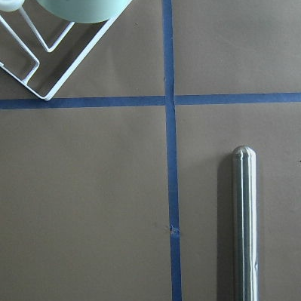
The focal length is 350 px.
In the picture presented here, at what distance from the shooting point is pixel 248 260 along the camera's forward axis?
0.342 meters

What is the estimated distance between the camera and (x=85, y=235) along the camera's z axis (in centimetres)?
35.0

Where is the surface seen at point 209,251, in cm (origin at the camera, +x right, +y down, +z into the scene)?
(6.0, 10.4, 35.7)

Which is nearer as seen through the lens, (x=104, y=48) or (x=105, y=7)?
(x=105, y=7)

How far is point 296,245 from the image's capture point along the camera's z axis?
0.362 metres

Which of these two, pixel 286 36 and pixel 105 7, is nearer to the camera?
pixel 105 7

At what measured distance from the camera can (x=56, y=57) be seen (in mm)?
350

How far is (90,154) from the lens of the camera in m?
0.352

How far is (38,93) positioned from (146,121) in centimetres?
10.9

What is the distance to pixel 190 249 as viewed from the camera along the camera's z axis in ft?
1.167

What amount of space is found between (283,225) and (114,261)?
178 millimetres

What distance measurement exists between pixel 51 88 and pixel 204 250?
224 mm

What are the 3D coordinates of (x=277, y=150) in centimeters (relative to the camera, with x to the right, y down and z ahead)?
(13.2, 0.0, 36.2)

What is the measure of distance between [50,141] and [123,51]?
115 millimetres

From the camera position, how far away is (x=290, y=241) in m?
0.362

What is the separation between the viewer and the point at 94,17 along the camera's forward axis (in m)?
0.259
